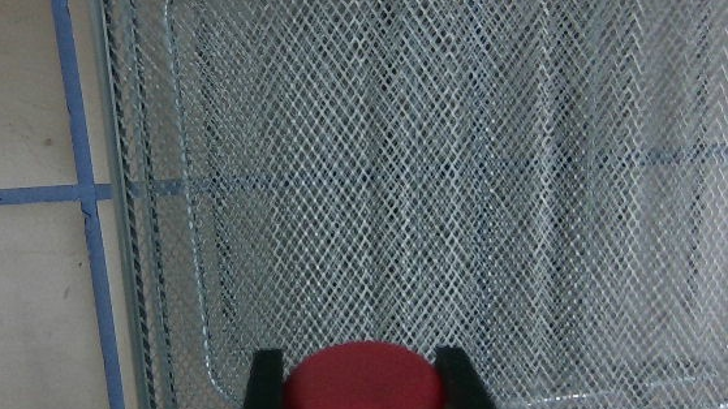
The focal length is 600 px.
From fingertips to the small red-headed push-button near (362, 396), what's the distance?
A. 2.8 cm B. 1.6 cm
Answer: A
